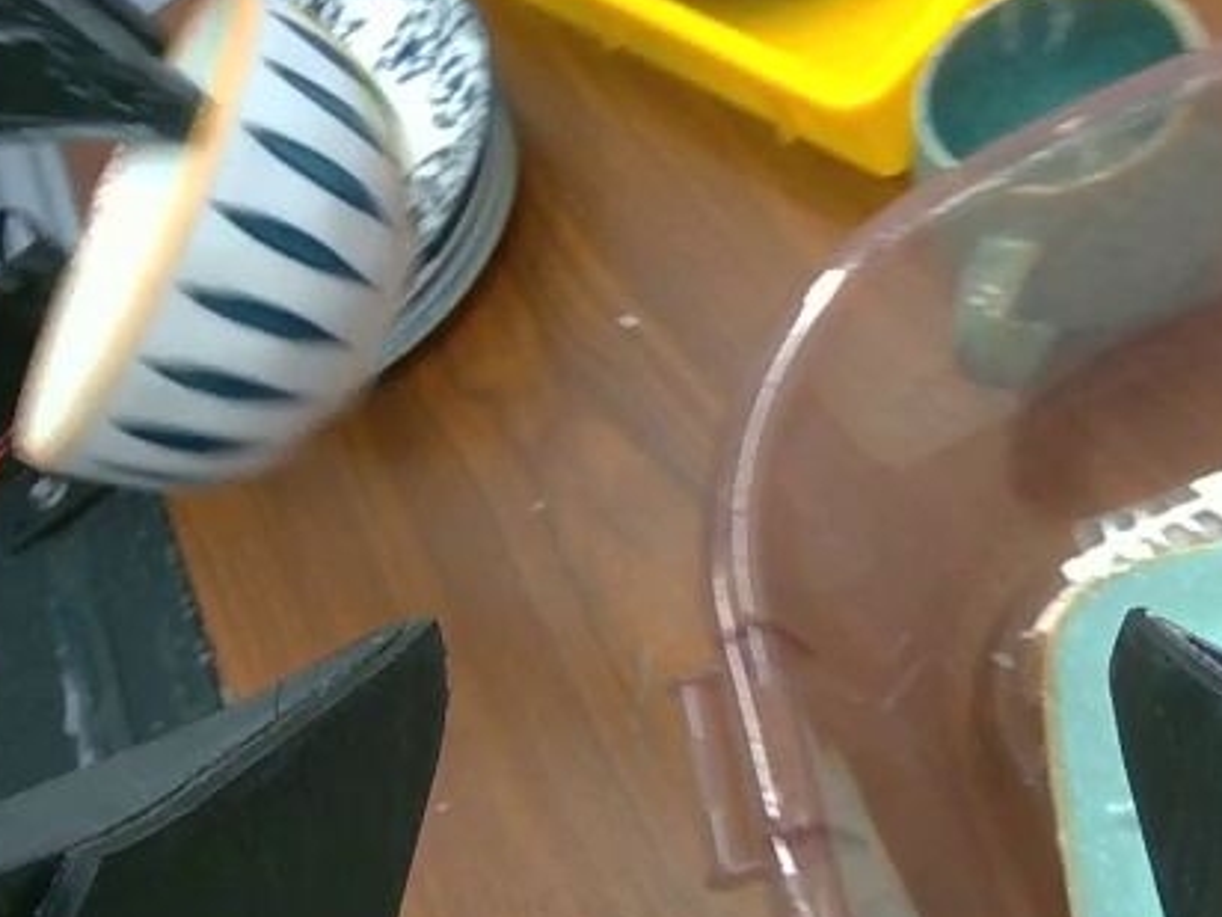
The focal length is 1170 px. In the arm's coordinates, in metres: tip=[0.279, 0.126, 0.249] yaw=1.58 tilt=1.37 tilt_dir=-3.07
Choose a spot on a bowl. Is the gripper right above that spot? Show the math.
Bowl: at (238, 274)
Spot straight below the gripper: (1028, 911)
Gap right in the image ≈ -0.100 m
Gap up in the image ≈ 0.080 m
Image right, in the arm's axes = (cos(yaw), sin(yaw)) = (cos(1.58), sin(1.58)) = (-0.009, 1.000)
Image up, in the arm's axes = (-sin(yaw), cos(yaw)) = (-1.000, -0.009)
Move = gap right × image right + gap up × image up = -0.100 × (-0.009, 1.000) + 0.080 × (-1.000, -0.009) = (-0.079, -0.101) m
Goal = tip + move = (0.279, 0.126) + (-0.079, -0.101) = (0.200, 0.025) m
Length of the move = √((-0.079)² + (-0.101)²) = 0.128 m
Lined up (within 0.02 m)? 0.128 ≥ 0.02, so no
